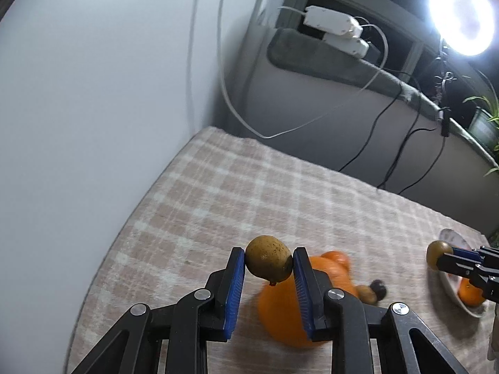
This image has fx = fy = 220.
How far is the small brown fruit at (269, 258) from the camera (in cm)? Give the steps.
Actual size ~ 2.4 cm
Edge pixels: (257, 277), (281, 241)
Apparent size = sqrt((281 - 257)**2 + (277 - 241)**2) = 43 px
Distance = focal length * actual size / apparent size = 220 * 2.4 / 43 = 12.3 cm
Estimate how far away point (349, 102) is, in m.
0.406
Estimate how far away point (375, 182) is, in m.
0.522
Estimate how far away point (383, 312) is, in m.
0.066
